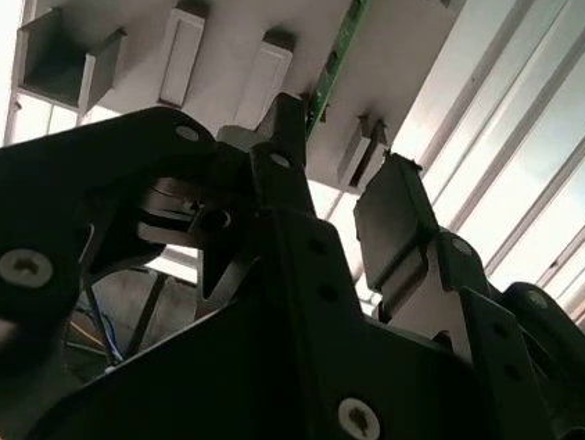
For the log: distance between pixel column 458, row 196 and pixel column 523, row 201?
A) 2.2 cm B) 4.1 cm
B)

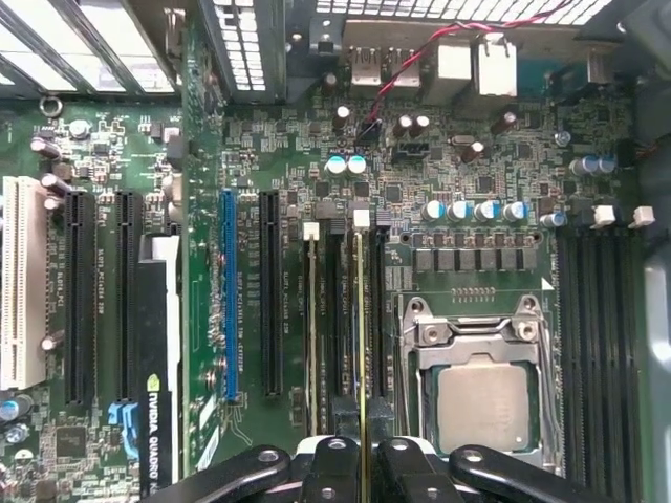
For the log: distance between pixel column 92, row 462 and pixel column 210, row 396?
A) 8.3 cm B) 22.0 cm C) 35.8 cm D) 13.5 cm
A)

